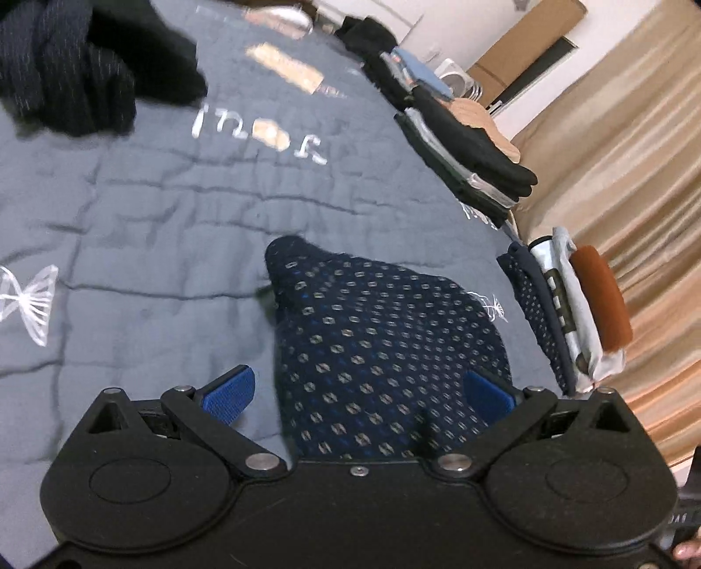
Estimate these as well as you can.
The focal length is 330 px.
[request] I want to know how far pixel [177, 460] is from the camera. I need it in mm.
[reply] Pixel [177, 460] lies at roughly 55 mm from the camera.
[request] Need depth of pixel [237, 227] from the camera. I need it in mm.
[reply] Measured from the camera, pixel [237, 227] is 262 mm away.
[request] Which has the larger depth value, pixel [177, 345] or pixel [179, 52]?
[reply] Of the two, pixel [177, 345] and pixel [179, 52], the farther is pixel [179, 52].
[request] Tell me the distance between the camera and pixel [111, 256]. I need it in mm.
[reply] The z-distance from the camera to pixel [111, 256] is 175 mm.
[request] Distance of pixel [573, 102] from the lens? I need it in mm.
[reply] In camera coordinates, pixel [573, 102] has a depth of 1197 mm.
[request] Tell me the distance between the camera and pixel [194, 322]. I need it in mm.
[reply] The depth at pixel [194, 322] is 194 mm.
[request] Distance of pixel [237, 227] relative to pixel [573, 102]? I need it in mm.
[reply] The distance separating pixel [573, 102] and pixel [237, 227] is roughly 1757 mm.
